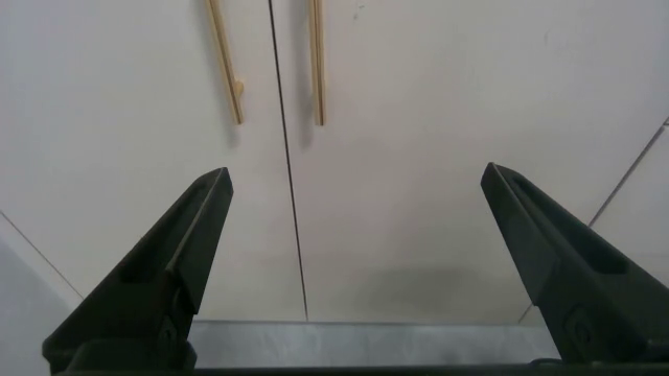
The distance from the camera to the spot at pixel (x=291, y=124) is 337 mm.
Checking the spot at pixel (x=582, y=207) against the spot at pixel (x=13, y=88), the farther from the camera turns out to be the spot at pixel (x=582, y=207).
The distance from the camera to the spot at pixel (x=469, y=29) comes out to 276 mm.
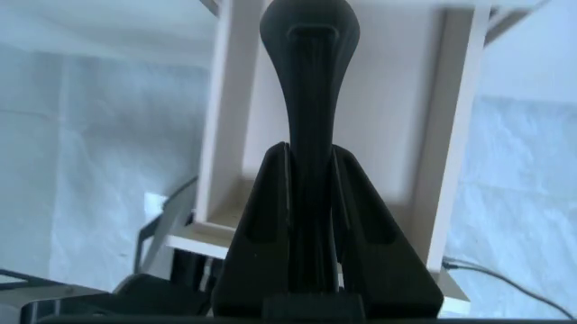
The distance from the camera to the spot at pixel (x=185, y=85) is 1028 mm.
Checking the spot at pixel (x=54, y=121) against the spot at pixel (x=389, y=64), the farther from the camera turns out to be the spot at pixel (x=54, y=121).
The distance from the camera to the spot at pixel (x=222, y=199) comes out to 496 mm.
